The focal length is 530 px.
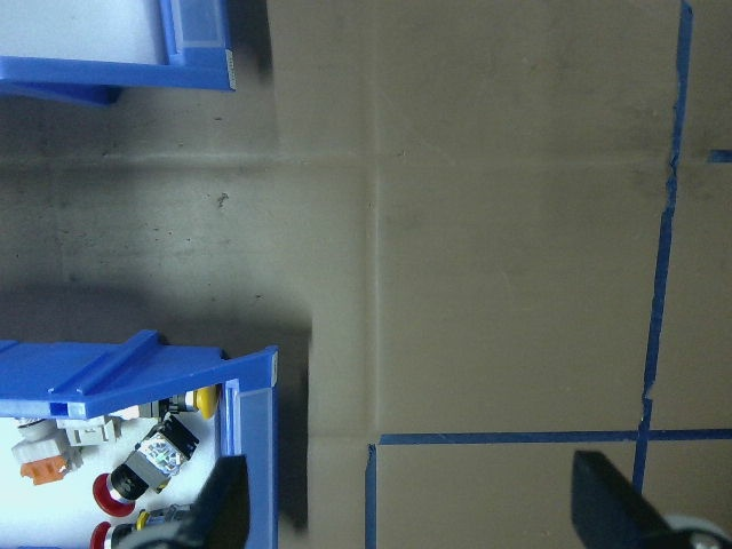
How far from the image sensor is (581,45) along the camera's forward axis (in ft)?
1.307

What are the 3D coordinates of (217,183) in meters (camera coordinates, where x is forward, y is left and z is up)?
(0.415, 0.120, 0.071)

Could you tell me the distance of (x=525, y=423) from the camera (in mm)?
460

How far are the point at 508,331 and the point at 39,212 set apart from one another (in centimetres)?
39.1

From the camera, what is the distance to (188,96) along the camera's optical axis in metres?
0.402

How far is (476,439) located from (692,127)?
30.9 centimetres

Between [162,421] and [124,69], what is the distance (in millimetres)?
257

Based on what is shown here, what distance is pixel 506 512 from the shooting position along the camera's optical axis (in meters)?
0.477

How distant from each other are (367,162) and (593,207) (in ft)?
0.603

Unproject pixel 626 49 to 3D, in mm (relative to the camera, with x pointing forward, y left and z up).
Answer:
(399, -193, 170)

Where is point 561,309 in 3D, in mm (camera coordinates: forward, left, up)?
(440, -158, -30)

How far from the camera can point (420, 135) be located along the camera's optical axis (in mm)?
410

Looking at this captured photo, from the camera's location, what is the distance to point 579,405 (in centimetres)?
45.8

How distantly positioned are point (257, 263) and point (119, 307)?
12.0 centimetres

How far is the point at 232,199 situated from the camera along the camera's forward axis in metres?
0.418

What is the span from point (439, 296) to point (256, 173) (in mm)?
177

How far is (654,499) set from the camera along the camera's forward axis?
1.564 feet

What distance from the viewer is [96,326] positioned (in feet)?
1.434
